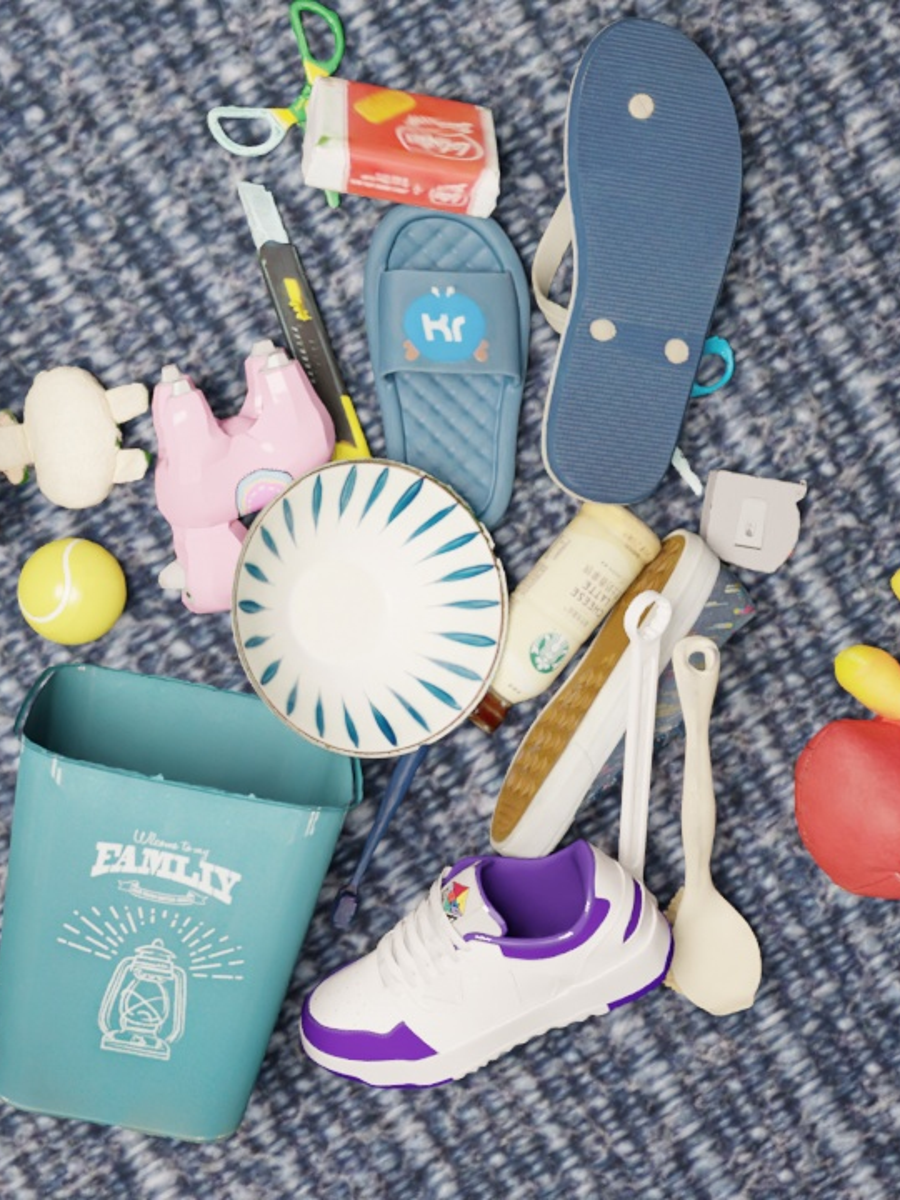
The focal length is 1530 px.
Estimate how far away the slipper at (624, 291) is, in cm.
94.3
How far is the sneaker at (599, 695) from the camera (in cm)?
96.0
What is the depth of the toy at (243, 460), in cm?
93.2
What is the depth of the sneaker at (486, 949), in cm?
92.9
